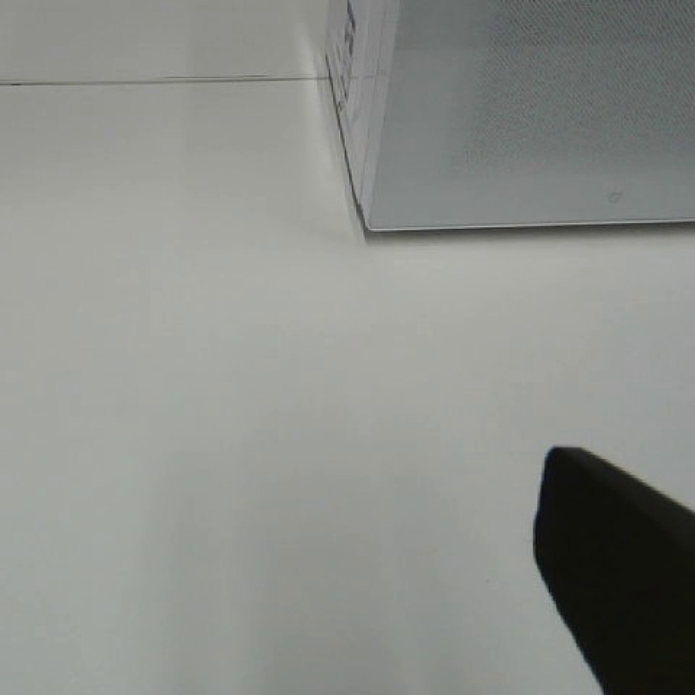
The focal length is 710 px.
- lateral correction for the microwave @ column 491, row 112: right
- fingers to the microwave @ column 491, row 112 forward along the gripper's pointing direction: 35 cm
